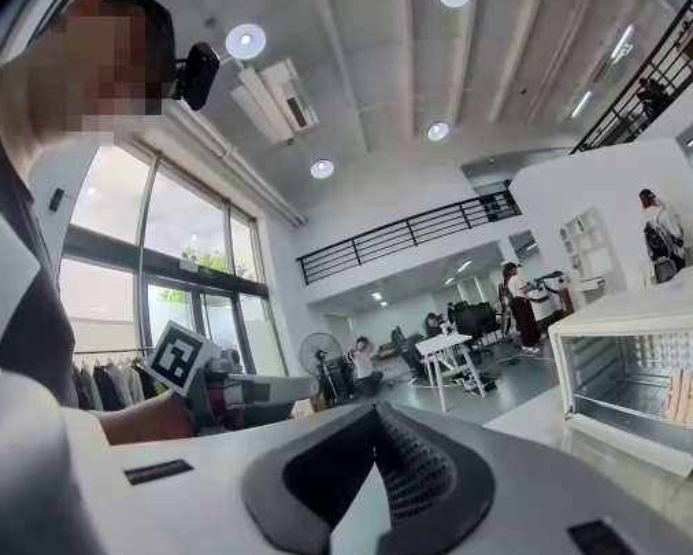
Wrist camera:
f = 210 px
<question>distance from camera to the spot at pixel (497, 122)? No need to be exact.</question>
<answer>461 cm</answer>
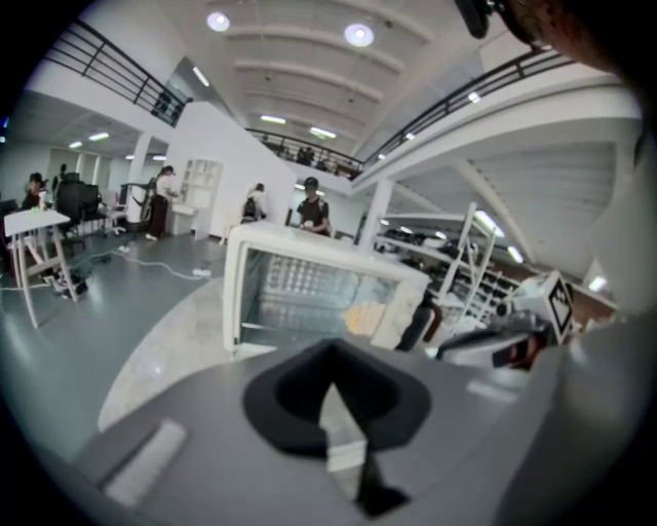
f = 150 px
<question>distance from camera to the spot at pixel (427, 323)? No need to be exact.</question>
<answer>42 cm</answer>
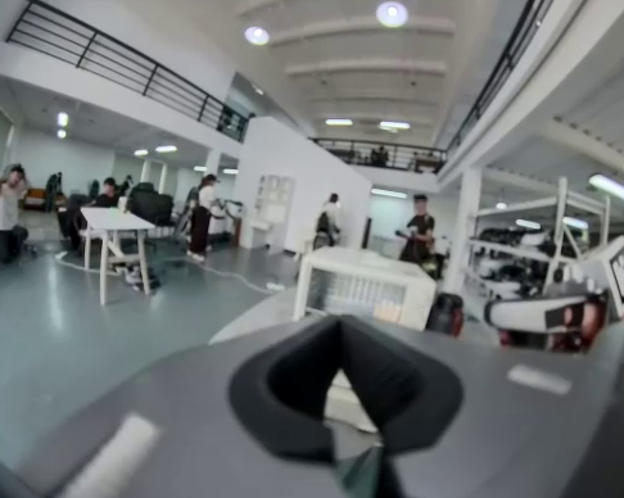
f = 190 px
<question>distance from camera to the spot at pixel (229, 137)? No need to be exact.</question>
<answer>455 cm</answer>
